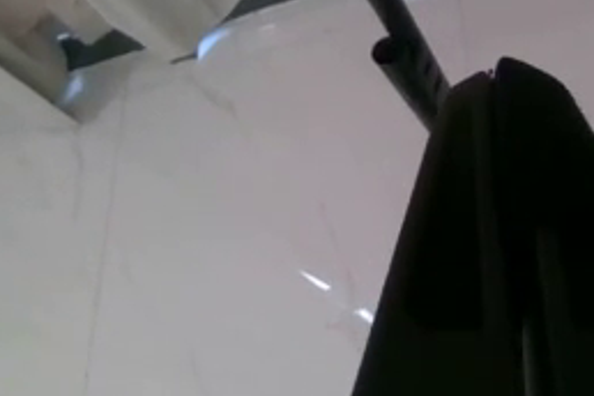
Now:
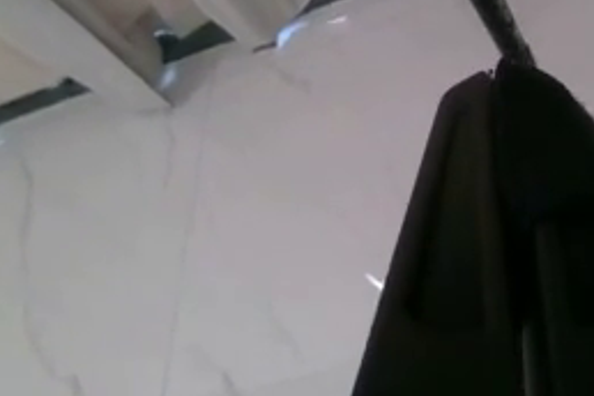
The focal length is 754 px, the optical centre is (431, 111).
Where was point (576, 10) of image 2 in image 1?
[528, 36]
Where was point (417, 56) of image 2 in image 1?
[354, 80]
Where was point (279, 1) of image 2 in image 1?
[199, 8]
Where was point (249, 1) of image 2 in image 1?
[163, 9]
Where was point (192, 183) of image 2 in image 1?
[103, 215]
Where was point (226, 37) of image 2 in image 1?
[139, 47]
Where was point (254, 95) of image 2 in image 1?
[172, 115]
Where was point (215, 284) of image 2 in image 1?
[131, 337]
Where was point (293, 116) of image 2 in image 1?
[216, 142]
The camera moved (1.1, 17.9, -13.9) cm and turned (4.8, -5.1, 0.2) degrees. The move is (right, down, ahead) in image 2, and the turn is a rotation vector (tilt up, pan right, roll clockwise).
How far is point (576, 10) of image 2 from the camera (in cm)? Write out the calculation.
Same point in image 1: (528, 36)
Lens distortion: small
Without the rotation = (528, 36) rotated by (-4.8, 5.1, -0.2) degrees = (596, 98)
Disparity in y = 98 - 10 = 88 px
Pixels from centre = 98 - 111 = -13 px
Depth = (focal length * move down - pixels from centre * move ahead) / disparity = (754 * 17.9 - (-13) * (-13.9)) / 88 = (13496.6 - 180.7) / 88 = 13315.9 / 88 = 151.3 cm
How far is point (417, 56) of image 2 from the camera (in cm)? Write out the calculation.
Same point in image 1: (354, 80)
Lens distortion: small
Without the rotation = (354, 80) rotated by (-4.8, 5.1, -0.2) degrees = (421, 143)
Disparity in y = 143 - 56 = 87 px
Pixels from centre = 143 - 111 = 32 px
Depth = (focal length * move down - pixels from centre * move ahead) / disparity = (754 * 17.9 - 32 * (-13.9)) / 87 = (13496.6 - (-444.8)) / 87 = 13941.4 / 87 = 160.2 cm
